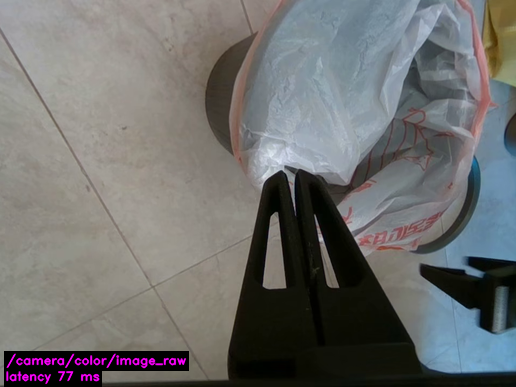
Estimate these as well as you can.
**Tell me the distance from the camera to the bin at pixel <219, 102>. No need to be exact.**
503 millimetres.

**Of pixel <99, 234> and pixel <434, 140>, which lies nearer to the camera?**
Pixel <434, 140>.

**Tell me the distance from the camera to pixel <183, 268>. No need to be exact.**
597 millimetres.

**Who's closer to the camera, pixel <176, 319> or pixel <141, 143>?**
Pixel <141, 143>.

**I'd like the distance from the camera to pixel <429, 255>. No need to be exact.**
802 millimetres.

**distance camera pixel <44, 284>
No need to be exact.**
527 millimetres.

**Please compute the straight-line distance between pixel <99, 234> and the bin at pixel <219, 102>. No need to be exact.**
271 millimetres.

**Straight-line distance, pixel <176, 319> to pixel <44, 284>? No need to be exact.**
218 millimetres.

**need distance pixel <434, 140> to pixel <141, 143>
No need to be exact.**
392 millimetres.

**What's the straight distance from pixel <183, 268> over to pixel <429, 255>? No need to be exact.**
565 millimetres.

